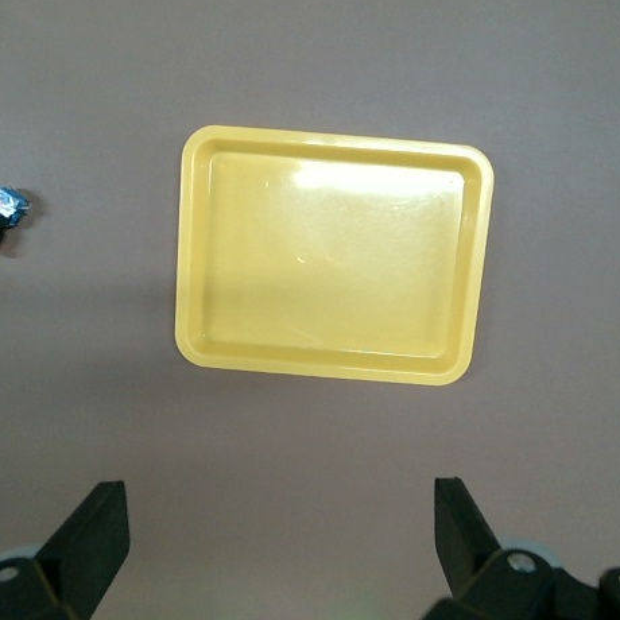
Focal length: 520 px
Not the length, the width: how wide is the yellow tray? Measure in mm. The yellow tray has a width of 330 millimetres.
